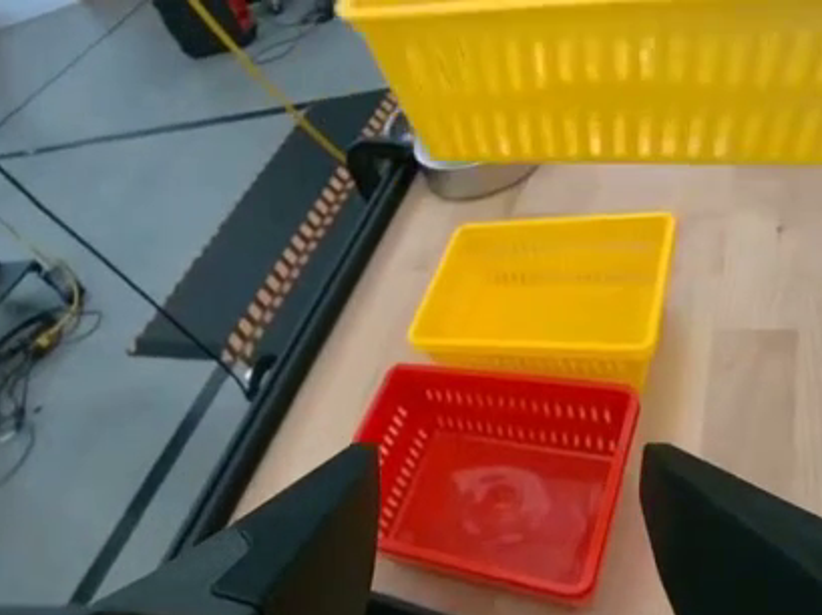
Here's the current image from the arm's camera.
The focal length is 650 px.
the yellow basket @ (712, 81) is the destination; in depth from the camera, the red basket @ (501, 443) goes closer
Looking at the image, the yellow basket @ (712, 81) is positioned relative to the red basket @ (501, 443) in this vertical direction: up.
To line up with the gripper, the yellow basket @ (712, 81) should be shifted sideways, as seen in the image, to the left.
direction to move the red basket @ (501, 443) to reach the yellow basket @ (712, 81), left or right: right
